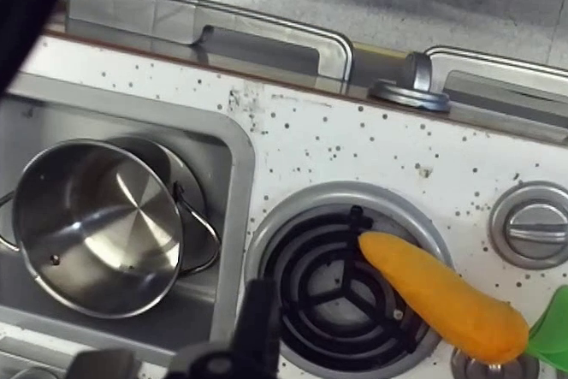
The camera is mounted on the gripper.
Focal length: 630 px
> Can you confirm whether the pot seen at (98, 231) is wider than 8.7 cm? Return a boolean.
true
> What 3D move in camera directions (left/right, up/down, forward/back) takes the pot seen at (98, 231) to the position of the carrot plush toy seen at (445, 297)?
23.9 cm right, 3.6 cm down and 11.5 cm back
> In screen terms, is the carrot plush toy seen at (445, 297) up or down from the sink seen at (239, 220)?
down
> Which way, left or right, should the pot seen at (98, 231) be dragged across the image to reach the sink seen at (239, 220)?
right
